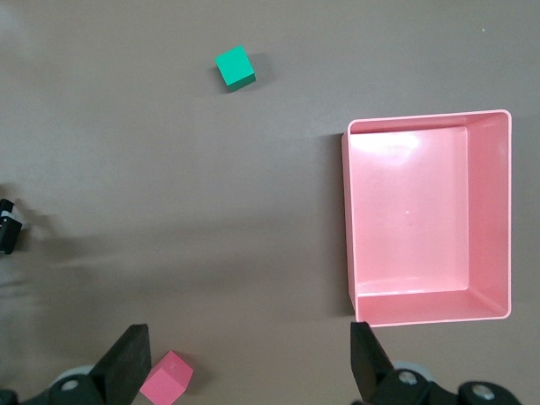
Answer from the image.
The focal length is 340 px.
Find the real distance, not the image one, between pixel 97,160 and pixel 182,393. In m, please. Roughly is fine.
0.44 m

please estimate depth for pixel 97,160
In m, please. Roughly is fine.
0.62 m

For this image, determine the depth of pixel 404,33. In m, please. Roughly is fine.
0.58 m

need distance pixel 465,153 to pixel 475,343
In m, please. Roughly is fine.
0.36 m

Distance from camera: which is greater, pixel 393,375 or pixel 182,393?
pixel 182,393

